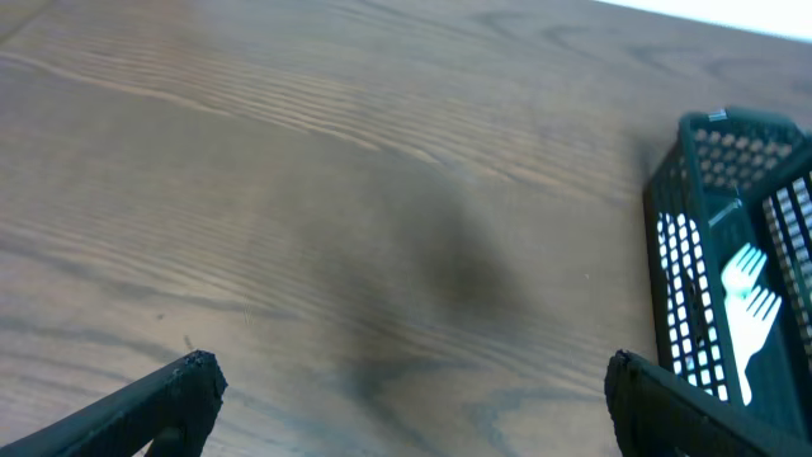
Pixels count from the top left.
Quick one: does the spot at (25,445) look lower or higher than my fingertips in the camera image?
Lower
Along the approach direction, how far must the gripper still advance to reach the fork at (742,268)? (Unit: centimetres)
Approximately 23.6 cm
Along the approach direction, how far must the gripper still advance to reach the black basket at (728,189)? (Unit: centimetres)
Approximately 30.0 cm
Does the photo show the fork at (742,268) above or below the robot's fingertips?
Above
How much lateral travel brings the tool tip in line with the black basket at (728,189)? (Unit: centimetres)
Right: 30.8 cm
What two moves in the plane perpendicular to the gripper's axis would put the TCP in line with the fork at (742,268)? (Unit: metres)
Right: 0.293 m, down: 0.116 m
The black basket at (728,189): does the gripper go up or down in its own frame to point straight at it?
Down
